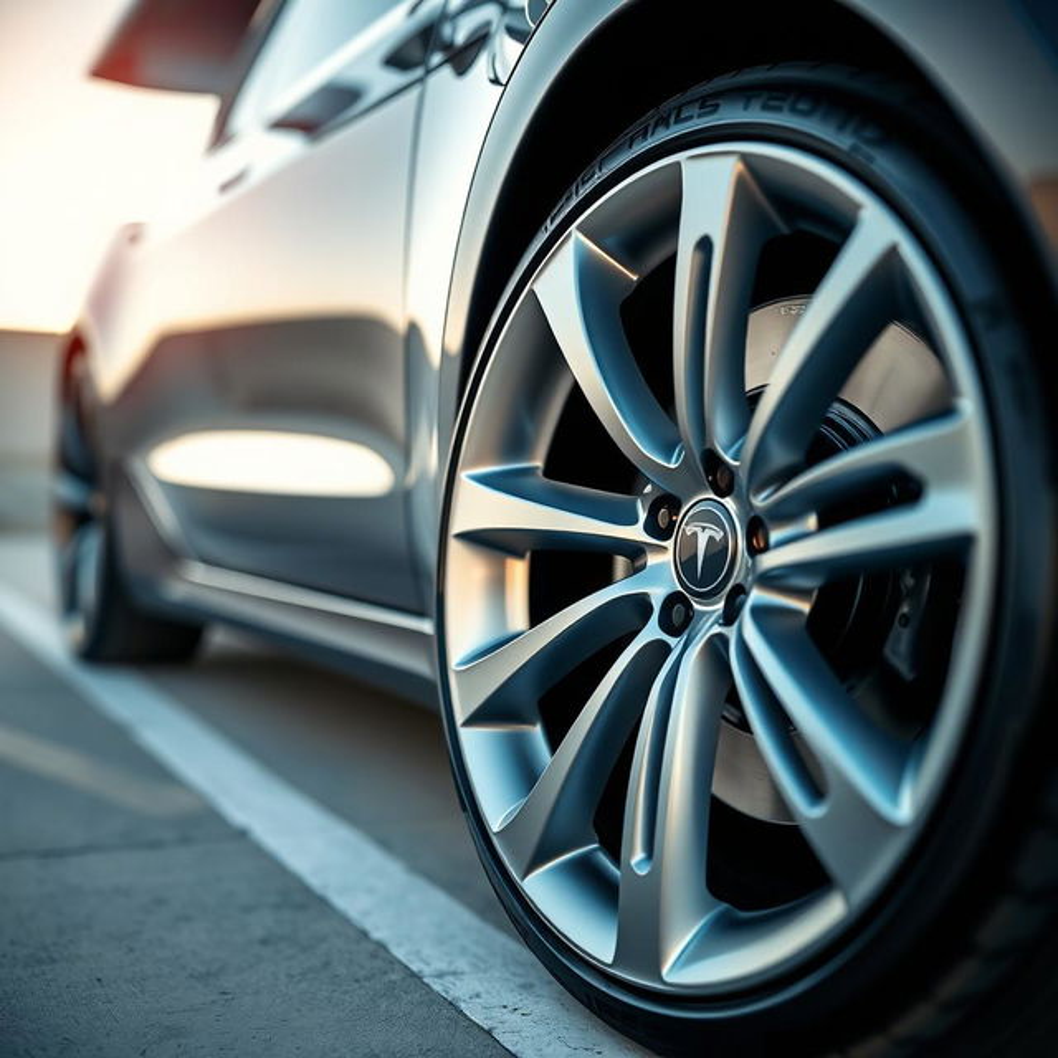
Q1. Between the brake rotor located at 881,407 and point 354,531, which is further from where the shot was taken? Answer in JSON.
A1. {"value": "point 354,531"}

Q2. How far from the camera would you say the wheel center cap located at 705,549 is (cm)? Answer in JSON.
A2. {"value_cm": 125.9}

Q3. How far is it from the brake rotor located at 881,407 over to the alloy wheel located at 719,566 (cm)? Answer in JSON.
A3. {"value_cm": 14.5}

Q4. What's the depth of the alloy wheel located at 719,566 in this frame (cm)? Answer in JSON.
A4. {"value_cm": 124.7}

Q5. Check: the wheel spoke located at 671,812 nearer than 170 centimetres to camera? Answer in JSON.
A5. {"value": true}

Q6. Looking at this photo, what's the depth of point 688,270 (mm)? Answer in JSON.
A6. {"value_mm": 1252}

